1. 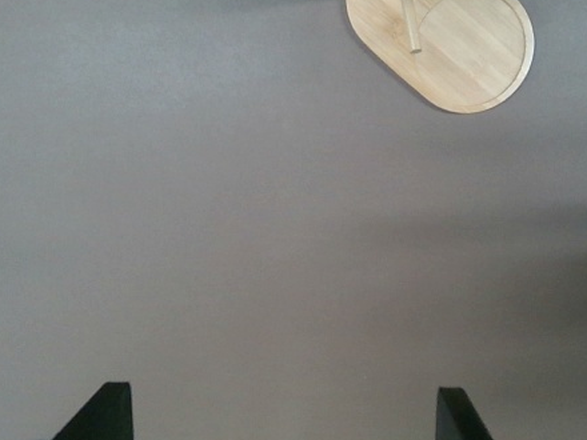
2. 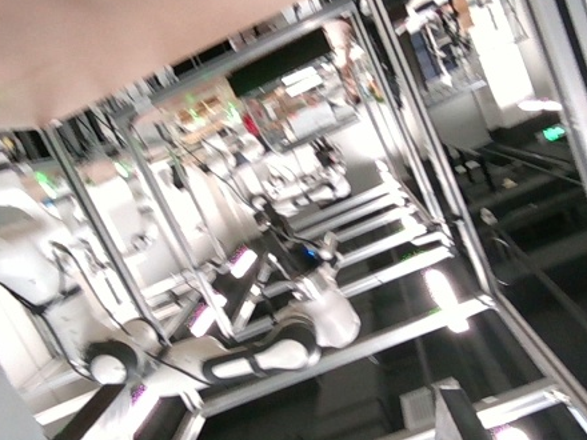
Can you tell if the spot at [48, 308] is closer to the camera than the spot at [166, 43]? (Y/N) Y
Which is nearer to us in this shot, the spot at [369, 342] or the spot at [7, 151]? The spot at [7, 151], it seems.
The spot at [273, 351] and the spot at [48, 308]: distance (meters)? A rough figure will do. About 0.50 m, straight-line.
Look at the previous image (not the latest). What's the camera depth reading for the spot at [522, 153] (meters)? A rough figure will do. 0.58 m.
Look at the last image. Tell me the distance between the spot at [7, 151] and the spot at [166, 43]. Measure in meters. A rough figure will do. Approximately 0.55 m.
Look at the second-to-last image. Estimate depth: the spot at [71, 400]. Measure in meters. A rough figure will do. It's about 0.70 m away.
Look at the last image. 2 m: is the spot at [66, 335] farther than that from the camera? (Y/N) N
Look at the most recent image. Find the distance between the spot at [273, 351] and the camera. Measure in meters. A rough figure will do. I'd say 1.04 m.
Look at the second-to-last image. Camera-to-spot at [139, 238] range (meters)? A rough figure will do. 0.64 m.
